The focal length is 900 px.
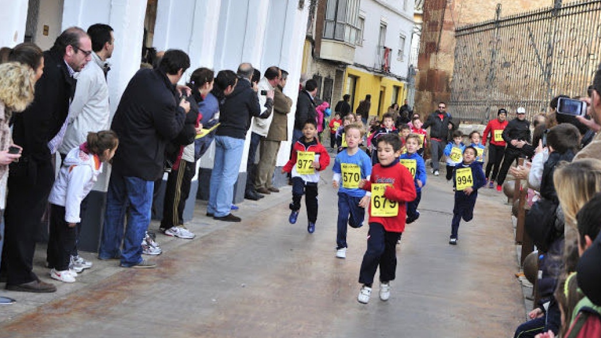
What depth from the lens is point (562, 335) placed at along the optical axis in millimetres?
3282

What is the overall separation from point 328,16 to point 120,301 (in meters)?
33.6

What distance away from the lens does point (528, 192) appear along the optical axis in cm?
882

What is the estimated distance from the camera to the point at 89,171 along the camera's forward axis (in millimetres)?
7292

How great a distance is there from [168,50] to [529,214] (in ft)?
13.2

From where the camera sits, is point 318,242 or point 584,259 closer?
point 584,259

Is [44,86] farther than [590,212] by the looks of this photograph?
Yes

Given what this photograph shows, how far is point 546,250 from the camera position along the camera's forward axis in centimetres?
555

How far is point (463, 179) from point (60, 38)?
643cm

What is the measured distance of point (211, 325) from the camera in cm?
660

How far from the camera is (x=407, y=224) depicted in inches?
530

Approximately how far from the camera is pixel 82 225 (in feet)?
27.8

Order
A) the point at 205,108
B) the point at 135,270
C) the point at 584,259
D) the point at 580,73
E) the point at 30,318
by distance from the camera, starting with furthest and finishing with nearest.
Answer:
the point at 580,73 → the point at 205,108 → the point at 135,270 → the point at 30,318 → the point at 584,259

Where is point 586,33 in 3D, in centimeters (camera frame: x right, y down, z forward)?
(540, -255, 1693)

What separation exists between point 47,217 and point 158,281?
1.18m

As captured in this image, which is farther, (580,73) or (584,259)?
(580,73)

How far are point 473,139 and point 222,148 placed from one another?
5630 millimetres

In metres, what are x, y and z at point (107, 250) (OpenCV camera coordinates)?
(-1.78, 0.75, 8.32)

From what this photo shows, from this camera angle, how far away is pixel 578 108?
19.7 ft

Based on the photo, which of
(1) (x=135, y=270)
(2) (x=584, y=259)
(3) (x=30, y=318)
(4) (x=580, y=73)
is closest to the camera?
(2) (x=584, y=259)

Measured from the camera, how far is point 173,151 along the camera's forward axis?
9132 mm

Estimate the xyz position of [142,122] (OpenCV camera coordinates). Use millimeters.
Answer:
(-1414, -417, 8093)

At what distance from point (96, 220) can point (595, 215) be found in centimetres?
617
